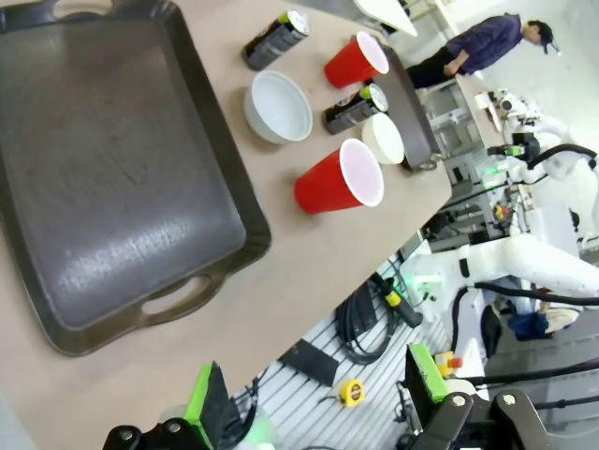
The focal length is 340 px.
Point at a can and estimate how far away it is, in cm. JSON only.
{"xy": [290, 28], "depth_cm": 42.0}
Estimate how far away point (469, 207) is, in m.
2.535
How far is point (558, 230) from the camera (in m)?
2.156
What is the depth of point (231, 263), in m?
0.382
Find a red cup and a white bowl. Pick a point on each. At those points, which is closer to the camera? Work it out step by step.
Red cup: pixel (329, 189), depth ≈ 45.2 cm
White bowl: pixel (275, 105), depth ≈ 49.7 cm
Comparison: 45.2 < 49.7
Closer: red cup
